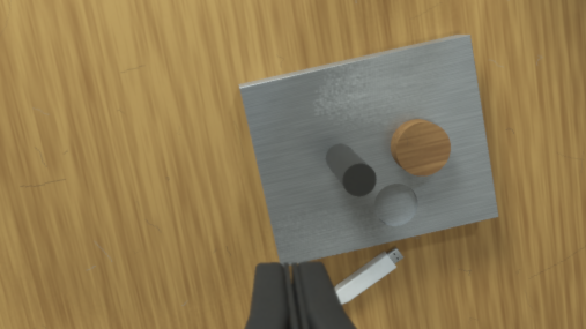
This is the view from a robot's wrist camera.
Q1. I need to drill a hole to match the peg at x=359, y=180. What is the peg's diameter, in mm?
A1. 16 mm.

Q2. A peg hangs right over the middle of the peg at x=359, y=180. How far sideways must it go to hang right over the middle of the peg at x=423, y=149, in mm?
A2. 44 mm.

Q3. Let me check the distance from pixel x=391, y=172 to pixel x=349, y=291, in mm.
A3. 80 mm.

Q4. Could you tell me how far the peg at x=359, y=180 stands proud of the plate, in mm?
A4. 49 mm.

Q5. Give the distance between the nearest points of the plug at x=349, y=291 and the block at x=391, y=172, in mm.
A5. 11 mm.

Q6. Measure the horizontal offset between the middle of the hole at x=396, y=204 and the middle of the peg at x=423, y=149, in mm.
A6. 36 mm.

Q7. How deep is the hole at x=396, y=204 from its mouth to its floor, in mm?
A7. 4 mm.

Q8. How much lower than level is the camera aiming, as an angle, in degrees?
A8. 76°.

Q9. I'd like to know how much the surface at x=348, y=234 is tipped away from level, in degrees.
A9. 0°.

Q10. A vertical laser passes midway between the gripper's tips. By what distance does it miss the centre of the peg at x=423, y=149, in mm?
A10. 87 mm.

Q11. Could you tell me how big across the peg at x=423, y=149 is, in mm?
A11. 30 mm.

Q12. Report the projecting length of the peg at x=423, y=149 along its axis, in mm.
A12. 11 mm.

